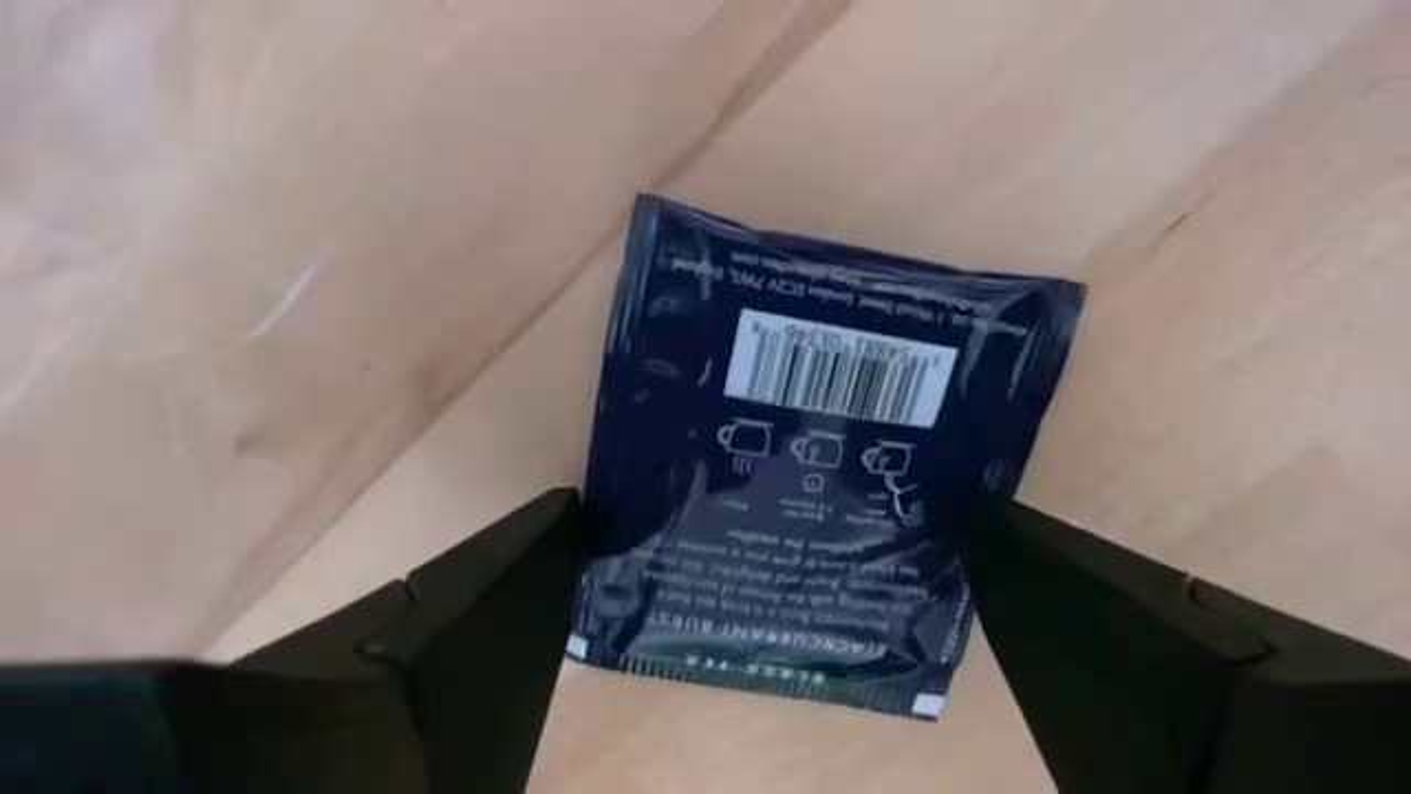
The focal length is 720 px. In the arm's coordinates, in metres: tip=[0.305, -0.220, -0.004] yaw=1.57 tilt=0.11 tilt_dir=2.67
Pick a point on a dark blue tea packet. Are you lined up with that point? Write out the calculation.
Dark blue tea packet: at (821, 462)
Spot straight below the gripper: (777, 527)
Error right in the image: about 0.004 m
Error up in the image: about 0.014 m
Image right, in the arm's axes = (cos(yaw), sin(yaw)) = (cos(1.57), sin(1.57)) = (0.001, 1.000)
Image up, in the arm's axes = (-sin(yaw), cos(yaw)) = (-1.000, 0.001)
Move = error right * image right + error up * image up = 0.004 * (0.001, 1.000) + 0.014 * (-1.000, 0.001) = (-0.014, 0.004) m
Target = tip + move = (0.305, -0.220) + (-0.014, 0.004) = (0.291, -0.216) m
Length of the move = sqrt((-0.014)^2 + 0.004^2) = 0.015 m
Lined up (within 0.02 m)? 0.015 < 0.02, so yes
